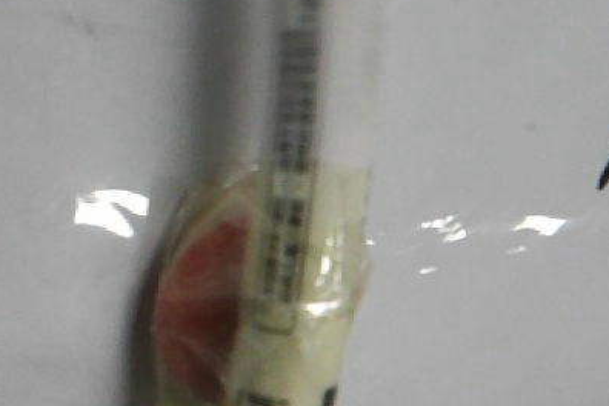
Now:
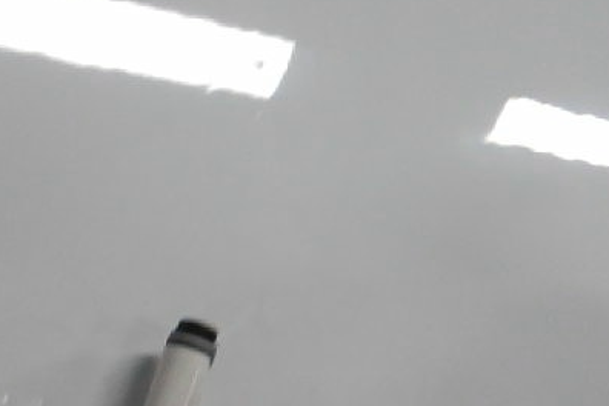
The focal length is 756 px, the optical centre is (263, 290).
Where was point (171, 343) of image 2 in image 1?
out of view
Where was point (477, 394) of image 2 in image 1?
out of view
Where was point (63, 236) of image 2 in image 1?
out of view
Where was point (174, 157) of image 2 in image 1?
out of view
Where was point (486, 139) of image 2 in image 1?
out of view
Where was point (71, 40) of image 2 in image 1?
out of view
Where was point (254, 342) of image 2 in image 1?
out of view
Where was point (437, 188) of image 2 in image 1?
out of view
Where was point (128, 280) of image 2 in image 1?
out of view
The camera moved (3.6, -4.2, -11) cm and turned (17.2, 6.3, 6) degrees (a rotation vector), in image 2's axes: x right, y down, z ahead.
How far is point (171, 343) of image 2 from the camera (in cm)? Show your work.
Match in image 1: out of view, so can't triangulate
Estimated depth ≈ 22.7 cm
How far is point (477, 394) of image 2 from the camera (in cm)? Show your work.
Match in image 1: out of view, so can't triangulate
Estimated depth ≈ 30.1 cm
